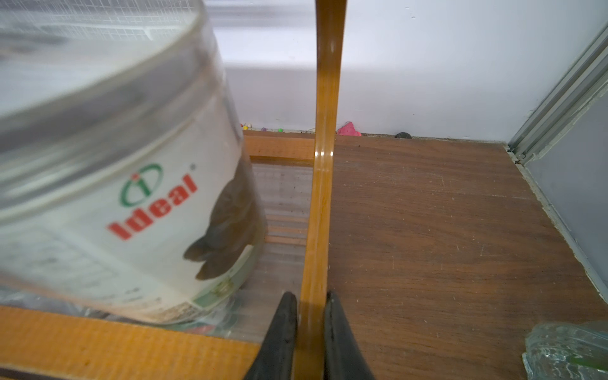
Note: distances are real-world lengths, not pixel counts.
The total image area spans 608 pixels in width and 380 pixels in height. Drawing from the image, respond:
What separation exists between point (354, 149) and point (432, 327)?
0.26 metres

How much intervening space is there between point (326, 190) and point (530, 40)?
393mm

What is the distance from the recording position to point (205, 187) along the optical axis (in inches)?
2.44

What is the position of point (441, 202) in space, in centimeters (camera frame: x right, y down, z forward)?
(20.3, 2.5, 31.7)

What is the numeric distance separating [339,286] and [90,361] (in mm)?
212

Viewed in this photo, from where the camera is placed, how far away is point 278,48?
0.33 m

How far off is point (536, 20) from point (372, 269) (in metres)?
0.37

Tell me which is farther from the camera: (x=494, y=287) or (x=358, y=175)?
(x=358, y=175)

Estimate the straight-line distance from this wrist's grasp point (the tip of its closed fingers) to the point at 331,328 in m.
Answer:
0.03

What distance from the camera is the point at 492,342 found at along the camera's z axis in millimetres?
215

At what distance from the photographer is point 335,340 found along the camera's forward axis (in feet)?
0.20

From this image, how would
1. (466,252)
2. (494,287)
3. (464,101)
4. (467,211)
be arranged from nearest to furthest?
(494,287) → (466,252) → (467,211) → (464,101)

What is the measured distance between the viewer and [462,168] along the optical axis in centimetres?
35.5

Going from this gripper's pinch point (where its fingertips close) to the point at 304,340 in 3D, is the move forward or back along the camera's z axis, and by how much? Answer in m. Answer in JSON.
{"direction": "back", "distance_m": 0.018}

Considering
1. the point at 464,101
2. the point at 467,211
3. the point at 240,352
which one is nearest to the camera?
the point at 240,352

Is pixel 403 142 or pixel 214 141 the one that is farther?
pixel 403 142

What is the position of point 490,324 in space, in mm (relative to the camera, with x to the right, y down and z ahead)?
(195, 138, 225)

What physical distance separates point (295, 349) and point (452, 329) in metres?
0.23

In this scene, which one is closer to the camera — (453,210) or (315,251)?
(315,251)

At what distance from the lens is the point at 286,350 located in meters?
0.07

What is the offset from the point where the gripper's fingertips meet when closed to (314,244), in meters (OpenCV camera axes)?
(0.004, -0.025, 0.002)

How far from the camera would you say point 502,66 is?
1.034ft

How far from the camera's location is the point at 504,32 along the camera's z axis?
0.939ft

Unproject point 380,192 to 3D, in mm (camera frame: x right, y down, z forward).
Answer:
(117, 11, 331)

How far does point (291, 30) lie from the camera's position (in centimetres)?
31.1

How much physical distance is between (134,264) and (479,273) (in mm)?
333

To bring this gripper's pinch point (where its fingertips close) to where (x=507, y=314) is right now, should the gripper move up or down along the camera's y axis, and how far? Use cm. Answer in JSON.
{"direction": "down", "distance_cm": 8.0}
